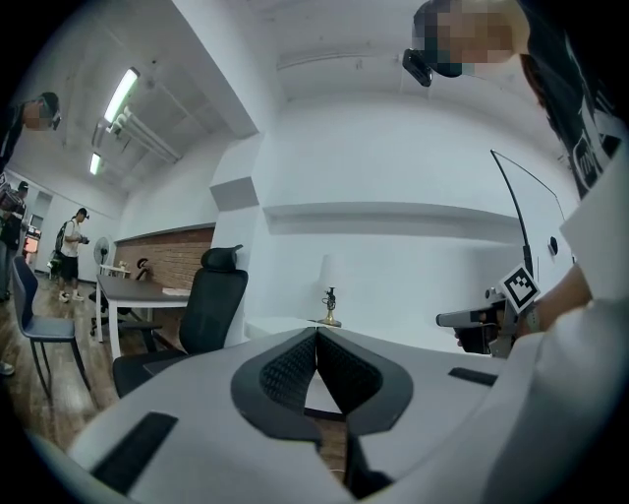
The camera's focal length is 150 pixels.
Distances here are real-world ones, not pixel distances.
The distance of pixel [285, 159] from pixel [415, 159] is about 38.8 in.
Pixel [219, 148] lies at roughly 57.1 in from the camera.
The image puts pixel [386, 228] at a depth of 37.0 in.
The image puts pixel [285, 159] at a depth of 42.1 in.
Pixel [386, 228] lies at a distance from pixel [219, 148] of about 82.8 in.
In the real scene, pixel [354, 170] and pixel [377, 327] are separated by 40.4 in, point to point.
